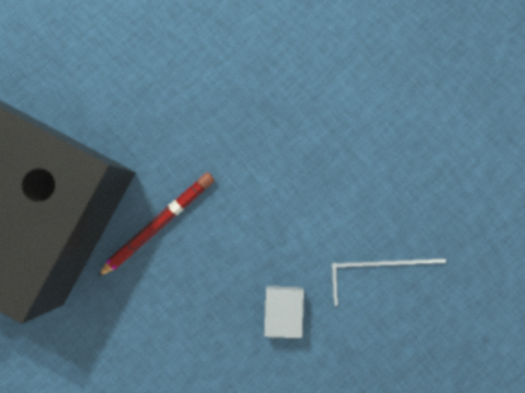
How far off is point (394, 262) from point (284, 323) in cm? 8.9
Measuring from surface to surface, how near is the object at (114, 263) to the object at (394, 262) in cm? 10.2
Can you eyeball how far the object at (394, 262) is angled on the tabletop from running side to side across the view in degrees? 2
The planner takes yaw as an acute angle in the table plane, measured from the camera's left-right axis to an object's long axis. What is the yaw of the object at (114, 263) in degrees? 42
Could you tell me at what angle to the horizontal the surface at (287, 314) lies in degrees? 0
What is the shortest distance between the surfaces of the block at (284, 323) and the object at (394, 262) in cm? 2.2
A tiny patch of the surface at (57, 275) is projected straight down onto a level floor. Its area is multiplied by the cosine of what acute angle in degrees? 90
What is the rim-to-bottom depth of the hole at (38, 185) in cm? 3.7
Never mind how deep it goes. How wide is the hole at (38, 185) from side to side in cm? 2.1
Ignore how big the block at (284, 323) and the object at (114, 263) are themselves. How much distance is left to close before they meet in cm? 8.1
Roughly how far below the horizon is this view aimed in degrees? 88
